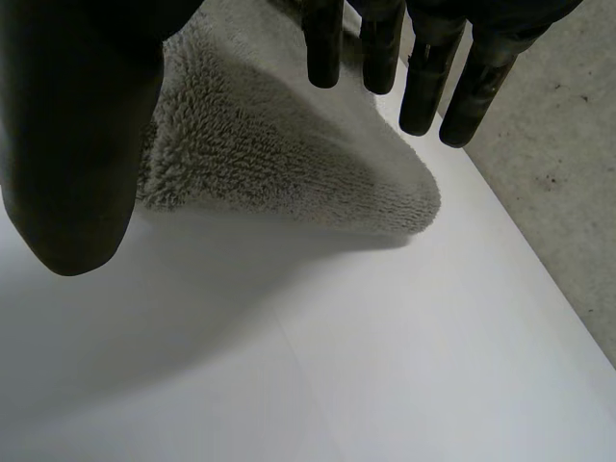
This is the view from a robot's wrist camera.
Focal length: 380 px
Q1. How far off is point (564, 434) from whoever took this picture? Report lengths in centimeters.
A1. 33.8 cm

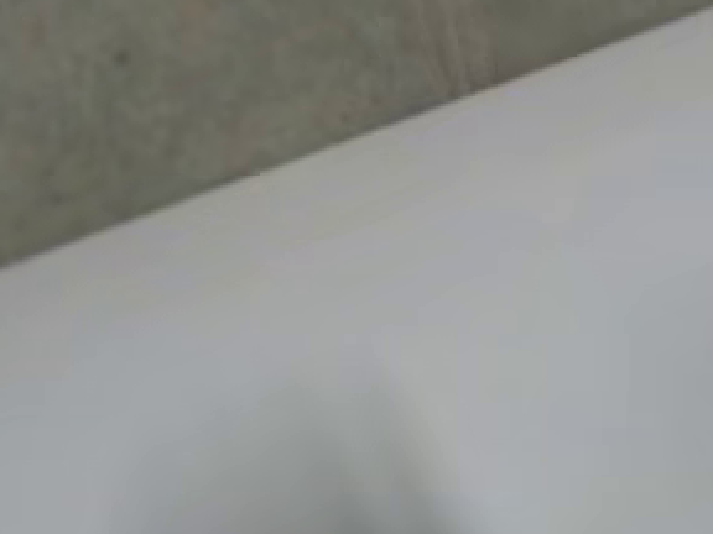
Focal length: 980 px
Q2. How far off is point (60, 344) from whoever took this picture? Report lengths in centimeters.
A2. 52.0 cm

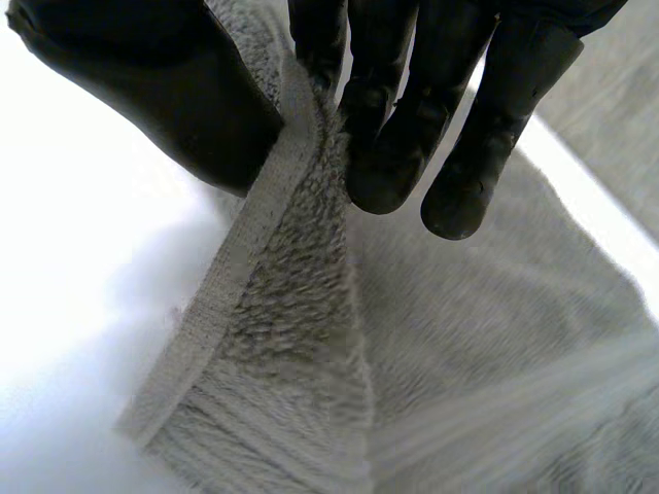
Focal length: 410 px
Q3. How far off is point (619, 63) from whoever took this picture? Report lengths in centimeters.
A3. 51.3 cm

